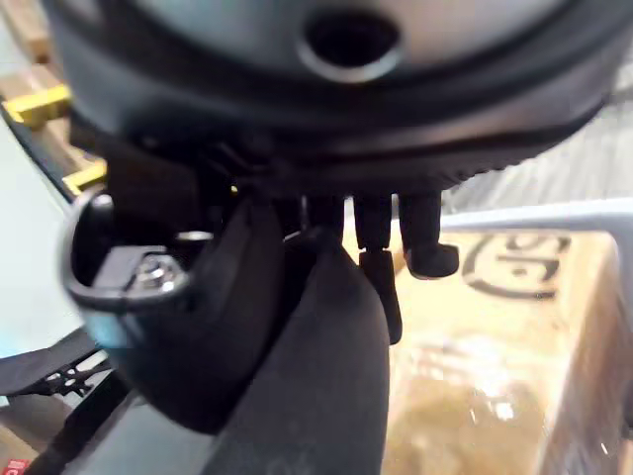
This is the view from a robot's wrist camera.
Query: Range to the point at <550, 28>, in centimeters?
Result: roughly 4.1 centimeters
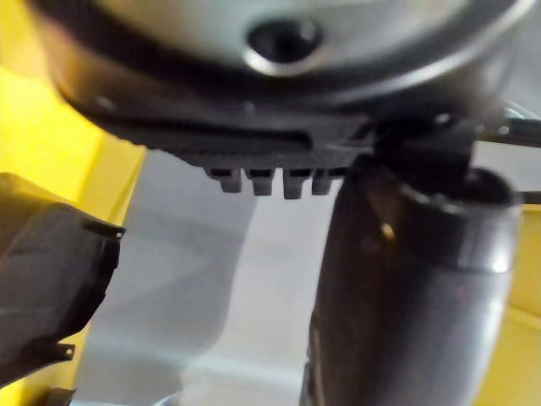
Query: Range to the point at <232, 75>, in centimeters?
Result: roughly 4.5 centimeters
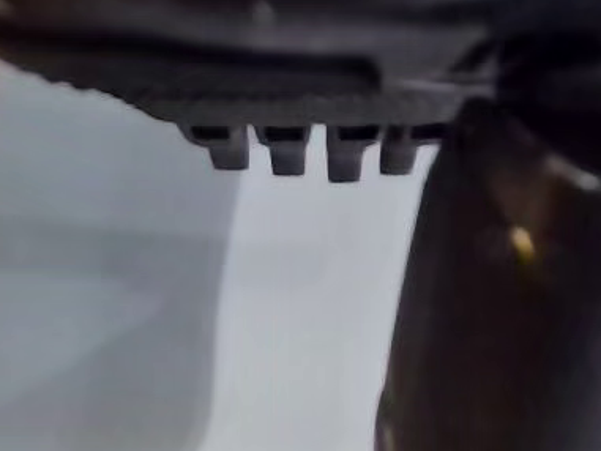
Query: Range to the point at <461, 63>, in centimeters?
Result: roughly 5.2 centimeters
